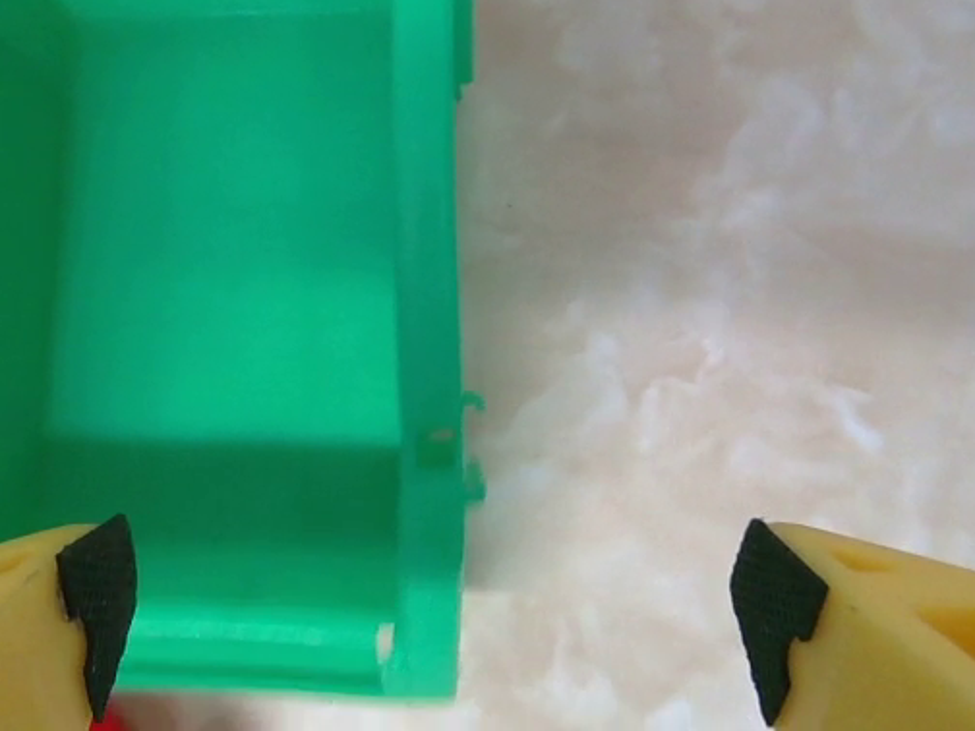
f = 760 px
Image-frame vertical shift to point the fingers at the green bin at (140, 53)	Up
approach-axis distance from the gripper tips to the green bin	15.1 centimetres
the green bin sideways correction	8.0 centimetres left
